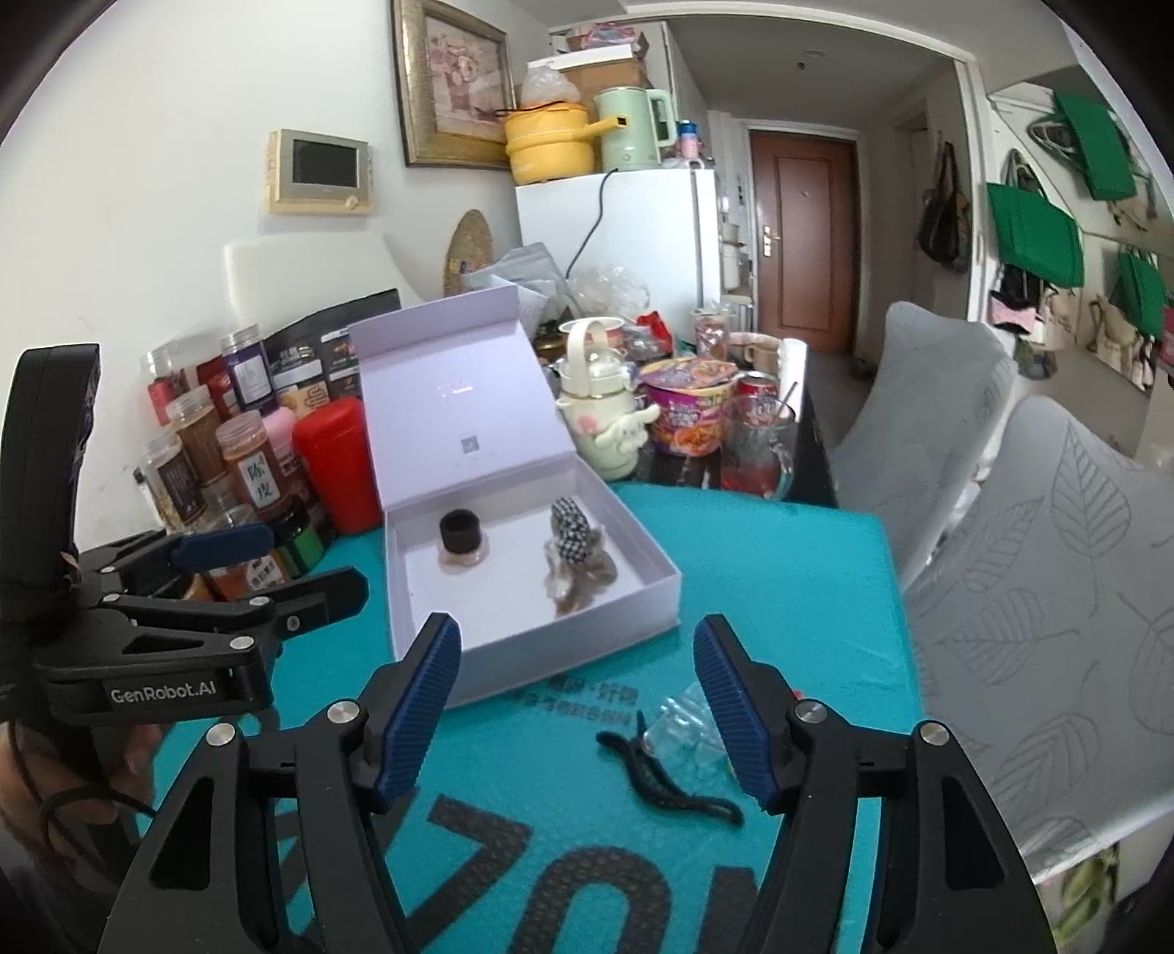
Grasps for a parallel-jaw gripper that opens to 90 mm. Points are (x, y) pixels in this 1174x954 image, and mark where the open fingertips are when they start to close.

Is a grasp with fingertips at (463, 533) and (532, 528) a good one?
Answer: No

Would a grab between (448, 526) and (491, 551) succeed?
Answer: No

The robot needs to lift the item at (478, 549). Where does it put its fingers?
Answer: [[430, 556], [494, 535]]

